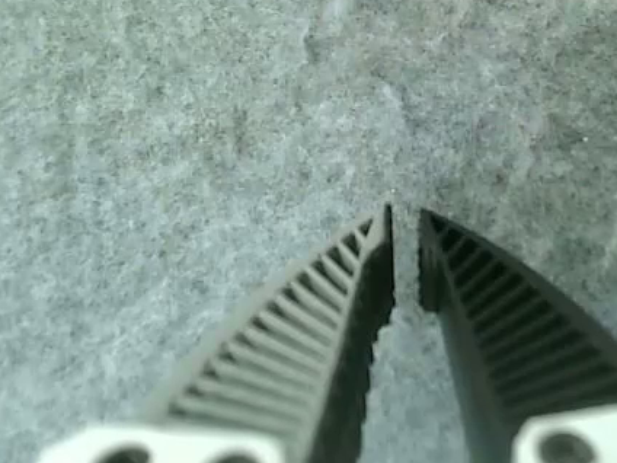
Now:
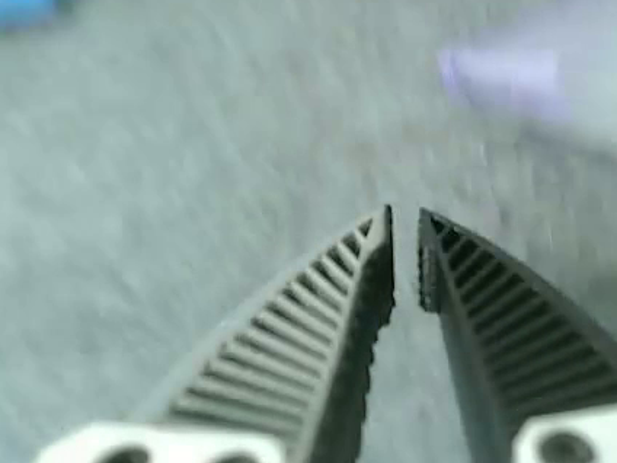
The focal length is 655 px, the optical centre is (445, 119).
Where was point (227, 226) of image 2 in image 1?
out of view
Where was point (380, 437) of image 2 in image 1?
[276, 260]
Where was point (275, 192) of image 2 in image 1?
out of view
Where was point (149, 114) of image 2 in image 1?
out of view
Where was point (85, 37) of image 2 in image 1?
out of view
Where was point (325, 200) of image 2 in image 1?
out of view
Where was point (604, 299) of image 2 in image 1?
[595, 60]
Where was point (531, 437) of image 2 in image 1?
on the gripper
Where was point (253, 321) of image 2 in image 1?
on the gripper
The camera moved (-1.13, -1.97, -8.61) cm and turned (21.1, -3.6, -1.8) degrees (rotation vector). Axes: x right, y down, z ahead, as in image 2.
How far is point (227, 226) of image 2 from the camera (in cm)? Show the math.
Match in image 1: out of view, so can't triangulate
Depth by eye: about 28.3 cm
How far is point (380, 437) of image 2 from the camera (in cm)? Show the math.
Match in image 1: (276, 260)
Lens distortion: small
Corrected for the turn = (276, 260) rotated by (-21.1, 3.6, 1.8) degrees = (286, 537)
Shift in y = 537 - 437 = 100 px
Pixels from centre = 537 - 119 = 418 px
Depth = (focal length * move down - pixels from centre * move ahead) / shift = (655 * (-1.97) - 418 * (-8.61)) / 100 = (-1290.35 - (-3598.98)) / 100 = 2308.63 / 100 = 23.1 cm
